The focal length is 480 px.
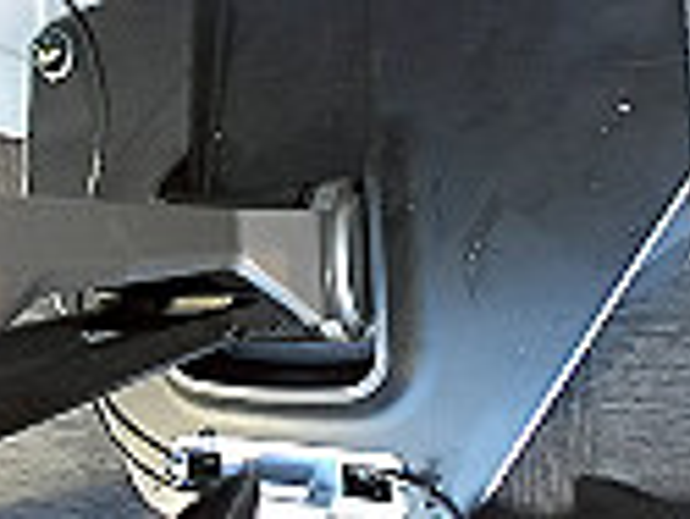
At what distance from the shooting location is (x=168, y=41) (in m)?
0.494

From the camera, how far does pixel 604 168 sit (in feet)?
1.182

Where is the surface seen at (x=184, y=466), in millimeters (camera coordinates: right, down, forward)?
(-153, 198, 454)

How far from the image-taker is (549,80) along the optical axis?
0.375 m

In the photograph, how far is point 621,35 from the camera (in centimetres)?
36.1

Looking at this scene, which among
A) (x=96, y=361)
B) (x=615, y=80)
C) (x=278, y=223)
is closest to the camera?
(x=96, y=361)

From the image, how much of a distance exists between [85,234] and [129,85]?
1.347ft

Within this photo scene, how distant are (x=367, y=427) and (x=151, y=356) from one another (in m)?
0.245

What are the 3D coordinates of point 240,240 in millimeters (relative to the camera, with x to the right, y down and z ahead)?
(-56, -10, 255)

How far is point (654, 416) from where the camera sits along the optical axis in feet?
2.014

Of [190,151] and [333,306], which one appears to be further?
[190,151]

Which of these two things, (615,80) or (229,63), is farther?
(229,63)

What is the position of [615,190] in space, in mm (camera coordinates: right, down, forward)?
(198, -51, 357)

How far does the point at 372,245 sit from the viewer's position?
1.226 feet

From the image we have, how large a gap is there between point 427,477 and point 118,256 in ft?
1.026

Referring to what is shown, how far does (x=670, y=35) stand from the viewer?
0.351m

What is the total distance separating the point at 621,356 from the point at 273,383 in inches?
18.21

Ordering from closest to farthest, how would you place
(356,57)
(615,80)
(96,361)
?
(96,361) → (615,80) → (356,57)

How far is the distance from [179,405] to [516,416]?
305 millimetres

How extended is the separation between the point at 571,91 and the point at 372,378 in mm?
268

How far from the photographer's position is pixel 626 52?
35.9 centimetres

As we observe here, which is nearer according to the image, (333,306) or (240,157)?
(333,306)

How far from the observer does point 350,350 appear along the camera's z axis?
444 mm
